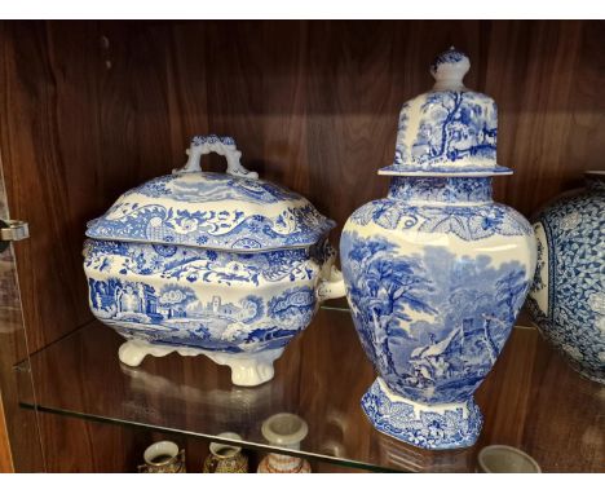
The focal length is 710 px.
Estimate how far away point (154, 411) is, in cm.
74.5
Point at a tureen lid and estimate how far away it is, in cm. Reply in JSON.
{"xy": [213, 207], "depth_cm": 73.1}
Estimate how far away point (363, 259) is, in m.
0.635
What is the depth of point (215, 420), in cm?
73.1
